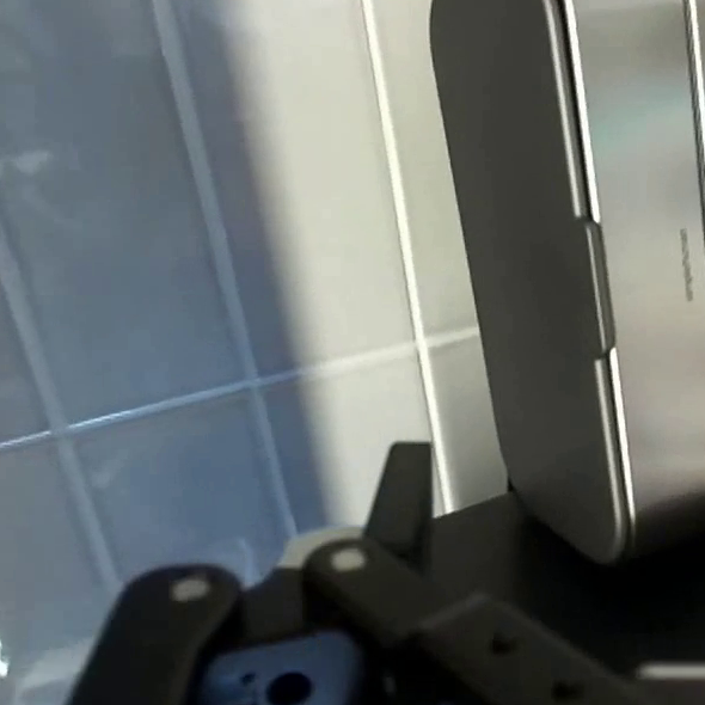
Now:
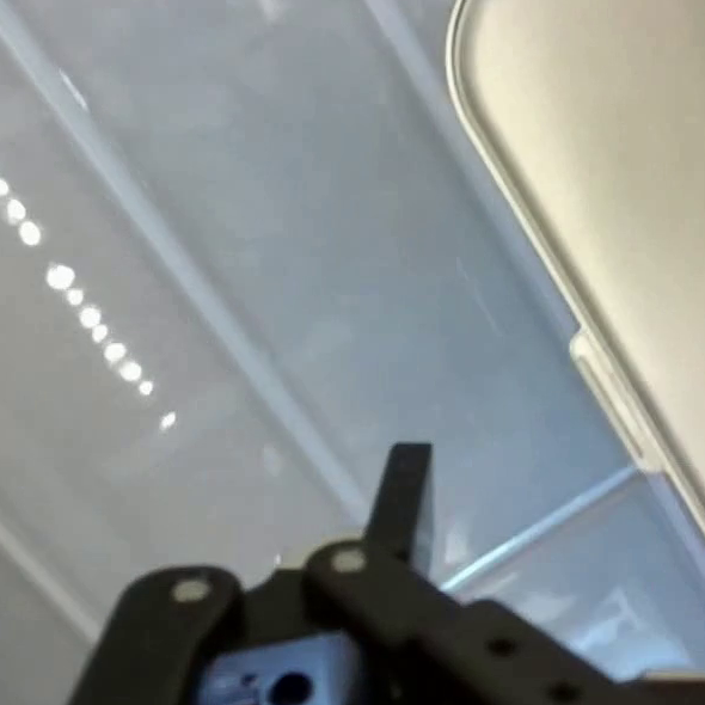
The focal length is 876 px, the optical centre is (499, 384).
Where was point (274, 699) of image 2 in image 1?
on the gripper
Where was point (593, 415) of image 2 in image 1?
[226, 336]
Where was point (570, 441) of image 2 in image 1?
[204, 348]
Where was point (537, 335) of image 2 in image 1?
[202, 267]
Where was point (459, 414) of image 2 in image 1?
[129, 302]
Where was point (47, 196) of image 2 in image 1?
out of view
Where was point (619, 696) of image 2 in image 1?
on the gripper
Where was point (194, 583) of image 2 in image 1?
on the gripper
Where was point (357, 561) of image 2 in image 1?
on the gripper
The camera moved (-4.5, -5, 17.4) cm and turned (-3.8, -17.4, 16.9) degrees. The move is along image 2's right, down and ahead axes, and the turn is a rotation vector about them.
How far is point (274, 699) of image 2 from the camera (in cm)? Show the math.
Same point in image 1: it moves with the camera, so can't triangulate
Depth ≈ 11.5 cm
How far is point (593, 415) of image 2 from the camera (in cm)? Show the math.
Same point in image 1: (226, 336)
Lens distortion: small
Without the rotation = (226, 336) rotated by (3.8, 17.4, -16.9) degrees = (486, 321)
Parallax in x = 486 − 593 = -107 px
Pixels from centre = 486 − 499 = -13 px
Depth = (focal length × move right − pixels from centre × move ahead) ÷ parallax = (876 × (-4.5) − (-13) × 17.4) ÷ (-107) = (-3942 − (-226.2)) ÷ (-107) = -3715.8 ÷ (-107) = 34.7 cm
